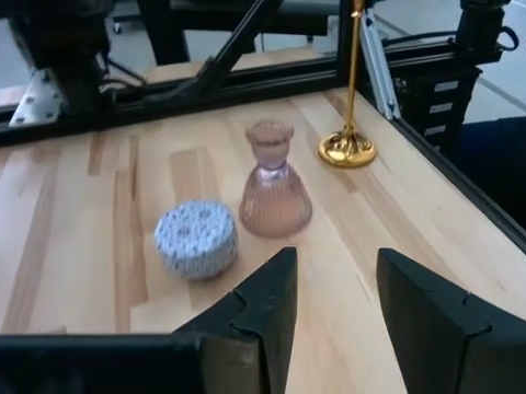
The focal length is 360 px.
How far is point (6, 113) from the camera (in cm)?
45.3
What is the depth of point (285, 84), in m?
0.507
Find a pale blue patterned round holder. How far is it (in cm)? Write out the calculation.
Location: (195, 230)
Edge pixels: (162, 257), (233, 222)
Size in the image = sqrt((233 - 162)^2 + (257 - 222)^2) = 79 px
Actual size ≈ 5.9 cm
Distance = focal length * actual size / size in the image = 360 * 5.9 / 79 = 26.9 cm
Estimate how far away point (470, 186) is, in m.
0.372
